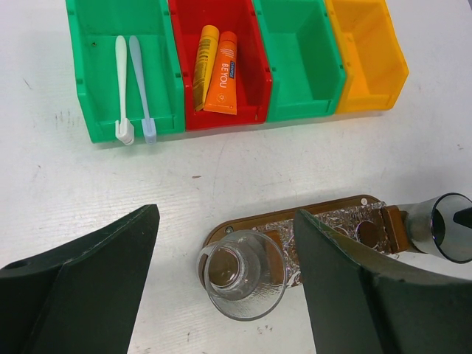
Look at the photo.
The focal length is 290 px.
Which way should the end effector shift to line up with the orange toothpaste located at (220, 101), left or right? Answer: left
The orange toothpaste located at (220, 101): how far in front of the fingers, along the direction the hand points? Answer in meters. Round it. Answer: approximately 0.26 m
